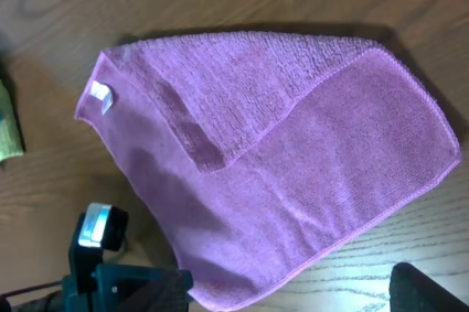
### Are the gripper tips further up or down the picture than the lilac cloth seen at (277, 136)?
down

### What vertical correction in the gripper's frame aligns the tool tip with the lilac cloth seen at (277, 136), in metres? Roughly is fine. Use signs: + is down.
0.04

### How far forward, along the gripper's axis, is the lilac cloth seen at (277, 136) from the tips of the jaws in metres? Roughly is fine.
0.21

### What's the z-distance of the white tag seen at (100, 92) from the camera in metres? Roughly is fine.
0.40

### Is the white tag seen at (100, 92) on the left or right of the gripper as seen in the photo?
left

